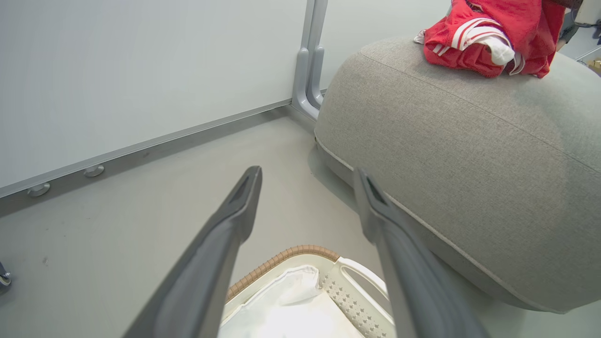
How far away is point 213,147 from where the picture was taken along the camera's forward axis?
0.632 metres

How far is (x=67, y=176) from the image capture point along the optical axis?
0.480 metres

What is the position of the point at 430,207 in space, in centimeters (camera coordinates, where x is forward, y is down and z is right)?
(39.7, 8.3, 22.6)

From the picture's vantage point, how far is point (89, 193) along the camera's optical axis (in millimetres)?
462

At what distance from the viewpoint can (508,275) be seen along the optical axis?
341 mm

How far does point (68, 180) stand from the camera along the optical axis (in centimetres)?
47.3

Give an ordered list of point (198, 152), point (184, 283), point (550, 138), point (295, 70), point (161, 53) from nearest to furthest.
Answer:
point (184, 283) → point (550, 138) → point (161, 53) → point (198, 152) → point (295, 70)

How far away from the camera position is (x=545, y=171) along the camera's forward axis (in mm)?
281

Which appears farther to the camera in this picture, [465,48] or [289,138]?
[289,138]

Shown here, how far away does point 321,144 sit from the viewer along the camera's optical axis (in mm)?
540

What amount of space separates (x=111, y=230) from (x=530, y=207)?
0.688 metres

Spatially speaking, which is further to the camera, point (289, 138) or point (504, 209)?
point (289, 138)

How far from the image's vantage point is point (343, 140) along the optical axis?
477 millimetres

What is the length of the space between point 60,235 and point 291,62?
656 millimetres

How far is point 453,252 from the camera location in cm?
40.4

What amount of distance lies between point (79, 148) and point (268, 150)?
41.4 centimetres

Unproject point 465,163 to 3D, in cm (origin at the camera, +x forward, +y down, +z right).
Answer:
(33.4, 0.4, 24.3)

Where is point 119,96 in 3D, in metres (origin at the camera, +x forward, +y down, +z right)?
(0.414, -0.119, -0.344)

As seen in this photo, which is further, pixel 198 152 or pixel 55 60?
pixel 198 152

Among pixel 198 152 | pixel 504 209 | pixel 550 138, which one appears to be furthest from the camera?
pixel 198 152

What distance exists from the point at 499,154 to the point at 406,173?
0.133 metres

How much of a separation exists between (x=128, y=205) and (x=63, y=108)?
212 mm

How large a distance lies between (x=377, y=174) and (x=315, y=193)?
18.3cm
